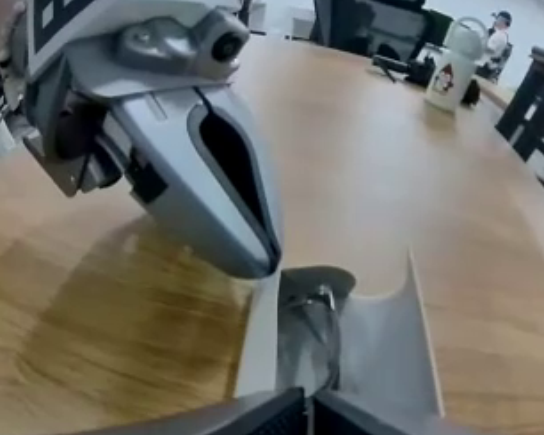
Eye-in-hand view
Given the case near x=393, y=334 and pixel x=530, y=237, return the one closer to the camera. The case near x=393, y=334, it seems.
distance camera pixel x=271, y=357 I'd say 121 mm.
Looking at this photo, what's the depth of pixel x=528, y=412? Roughly 102 mm.
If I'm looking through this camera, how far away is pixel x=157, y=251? It's roughly 185 mm from the lens.
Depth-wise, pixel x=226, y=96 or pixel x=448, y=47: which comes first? Pixel x=226, y=96 is the nearer one.
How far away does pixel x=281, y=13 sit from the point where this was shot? That's 4381 mm.
